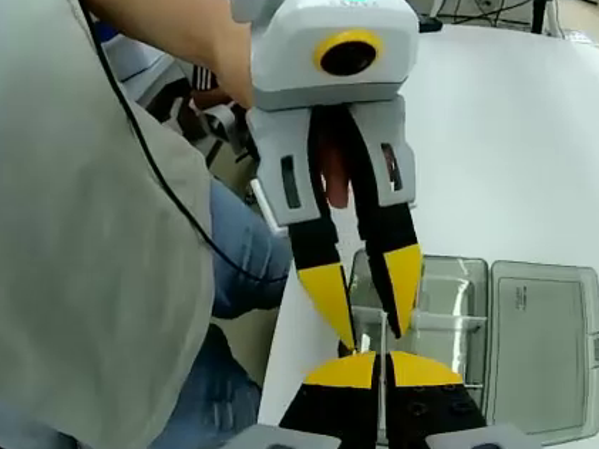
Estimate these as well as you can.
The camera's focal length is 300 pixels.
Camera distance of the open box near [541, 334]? 18.5 cm
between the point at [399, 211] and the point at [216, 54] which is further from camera the point at [216, 54]
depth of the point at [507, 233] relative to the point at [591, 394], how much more 12.7 cm
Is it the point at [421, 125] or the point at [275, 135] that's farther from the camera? the point at [421, 125]
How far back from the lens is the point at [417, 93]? 41.6 cm
